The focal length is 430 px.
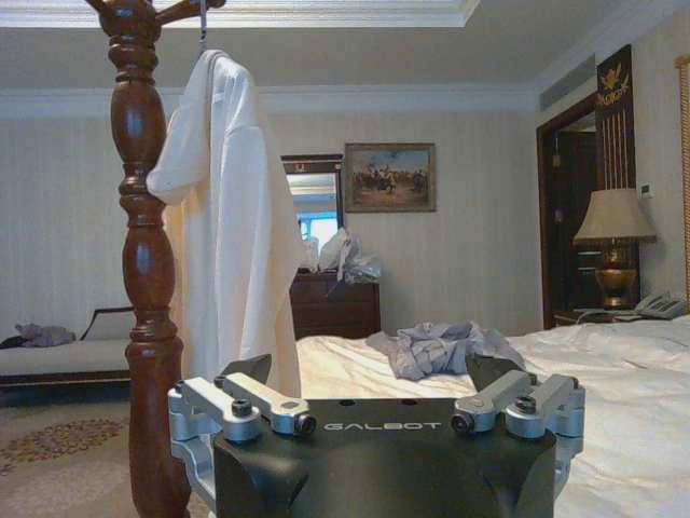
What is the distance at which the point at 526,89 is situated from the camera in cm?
387.6

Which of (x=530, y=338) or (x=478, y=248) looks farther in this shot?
(x=478, y=248)

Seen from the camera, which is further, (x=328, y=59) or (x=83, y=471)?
(x=328, y=59)

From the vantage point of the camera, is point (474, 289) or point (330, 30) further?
point (474, 289)

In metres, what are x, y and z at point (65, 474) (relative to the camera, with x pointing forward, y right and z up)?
(2.009, -1.340, -0.994)

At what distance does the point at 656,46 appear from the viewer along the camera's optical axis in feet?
8.198

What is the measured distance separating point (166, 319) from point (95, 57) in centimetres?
318.8

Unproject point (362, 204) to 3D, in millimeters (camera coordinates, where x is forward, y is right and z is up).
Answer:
(3774, 145, 540)

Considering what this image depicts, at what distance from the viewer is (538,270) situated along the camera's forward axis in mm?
3896

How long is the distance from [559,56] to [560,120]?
487 millimetres

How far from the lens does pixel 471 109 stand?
3850 millimetres

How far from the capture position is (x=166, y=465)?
2.248ft

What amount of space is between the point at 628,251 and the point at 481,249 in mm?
1369

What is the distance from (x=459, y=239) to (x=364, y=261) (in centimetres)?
103.7

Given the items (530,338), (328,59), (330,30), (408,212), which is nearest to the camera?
(530,338)

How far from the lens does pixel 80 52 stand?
2946 mm

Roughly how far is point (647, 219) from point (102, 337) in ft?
13.166

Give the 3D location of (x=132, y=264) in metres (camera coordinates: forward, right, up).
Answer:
(0.672, -0.341, 0.001)

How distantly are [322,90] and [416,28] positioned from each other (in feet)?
3.695

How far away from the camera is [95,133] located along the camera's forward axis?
359.9 centimetres

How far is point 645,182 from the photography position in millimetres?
2618

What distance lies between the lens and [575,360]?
134.1cm

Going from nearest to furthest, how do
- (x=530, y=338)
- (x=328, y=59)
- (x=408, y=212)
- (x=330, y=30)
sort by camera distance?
(x=530, y=338), (x=330, y=30), (x=328, y=59), (x=408, y=212)
